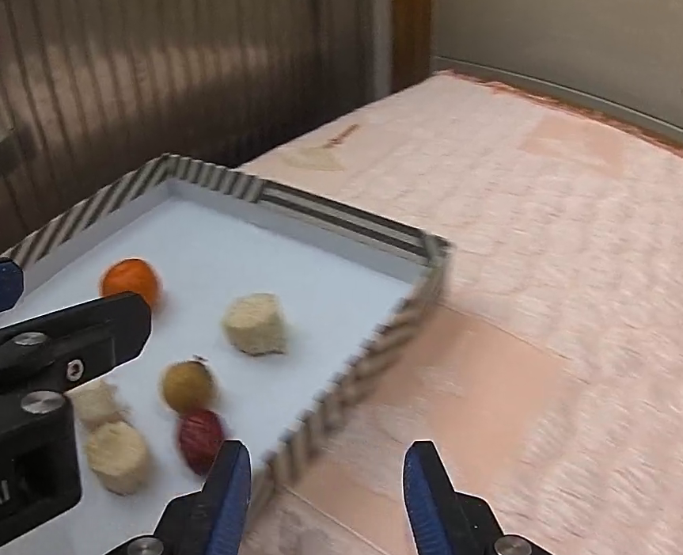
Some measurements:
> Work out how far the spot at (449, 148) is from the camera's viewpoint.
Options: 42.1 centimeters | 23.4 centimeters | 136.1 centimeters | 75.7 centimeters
42.1 centimeters
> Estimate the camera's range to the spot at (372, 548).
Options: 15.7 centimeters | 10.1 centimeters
15.7 centimeters
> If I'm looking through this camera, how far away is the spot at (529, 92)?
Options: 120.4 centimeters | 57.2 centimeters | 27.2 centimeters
57.2 centimeters
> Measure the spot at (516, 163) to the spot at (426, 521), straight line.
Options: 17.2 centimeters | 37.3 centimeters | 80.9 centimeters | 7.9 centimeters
37.3 centimeters
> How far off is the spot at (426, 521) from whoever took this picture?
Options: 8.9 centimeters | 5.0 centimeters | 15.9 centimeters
8.9 centimeters
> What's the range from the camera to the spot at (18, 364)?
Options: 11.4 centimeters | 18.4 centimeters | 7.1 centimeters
7.1 centimeters
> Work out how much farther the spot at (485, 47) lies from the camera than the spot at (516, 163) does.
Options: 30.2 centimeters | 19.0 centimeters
30.2 centimeters
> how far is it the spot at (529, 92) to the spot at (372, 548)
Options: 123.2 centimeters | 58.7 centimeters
58.7 centimeters
